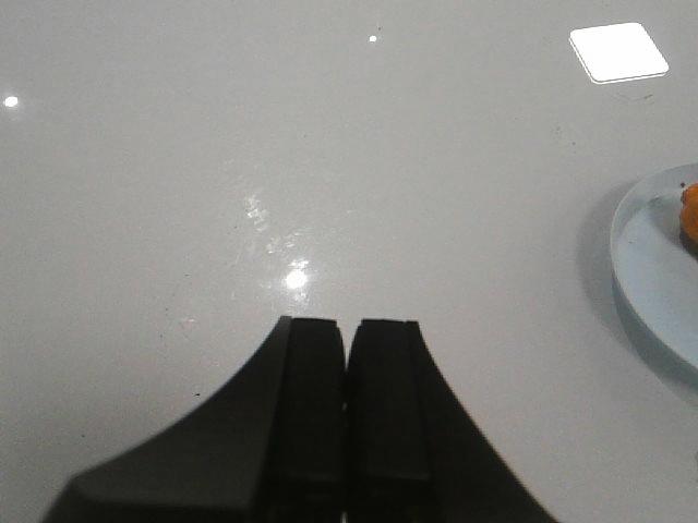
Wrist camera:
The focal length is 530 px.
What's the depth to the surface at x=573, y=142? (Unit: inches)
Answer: 18
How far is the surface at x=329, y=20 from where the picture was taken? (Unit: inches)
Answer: 22
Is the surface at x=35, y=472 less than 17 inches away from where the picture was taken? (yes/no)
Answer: Yes
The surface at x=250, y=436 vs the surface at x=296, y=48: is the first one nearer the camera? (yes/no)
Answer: Yes
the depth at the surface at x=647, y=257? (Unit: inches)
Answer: 15
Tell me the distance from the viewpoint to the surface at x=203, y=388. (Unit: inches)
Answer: 14
